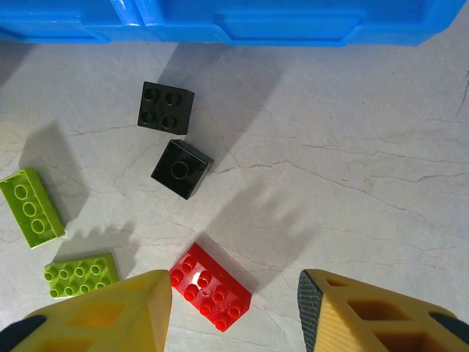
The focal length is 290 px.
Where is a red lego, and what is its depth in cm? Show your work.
Pixel: (206, 285)
Opposite edges: (179, 260), (239, 316)
Span in the image = sqrt((239 - 179)^2 + (316 - 260)^2) = 82 px
Physical span ≈ 6.2 cm
Distance from the camera = focal length * physical span / span in the image = 290 * 6.2 / 82 = 21.9 cm
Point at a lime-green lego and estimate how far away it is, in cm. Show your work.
Pixel: (41, 226)
Opposite edges: (15, 173), (48, 240)
Span in the image = sqrt((48 - 15)^2 + (240 - 173)^2) = 75 px
Physical span ≈ 6.3 cm
Distance from the camera = focal length * physical span / span in the image = 290 * 6.3 / 75 = 24.4 cm
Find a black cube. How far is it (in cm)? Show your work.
Pixel: (183, 166)
Opposite edges: (161, 156), (201, 180)
Span in the image = sqrt((201 - 161)^2 + (180 - 156)^2) = 47 px
Physical span ≈ 3.4 cm
Distance from the camera = focal length * physical span / span in the image = 290 * 3.4 / 47 = 21.0 cm
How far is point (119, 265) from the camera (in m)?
0.251
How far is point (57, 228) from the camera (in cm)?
24.3
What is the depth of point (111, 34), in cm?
17.5
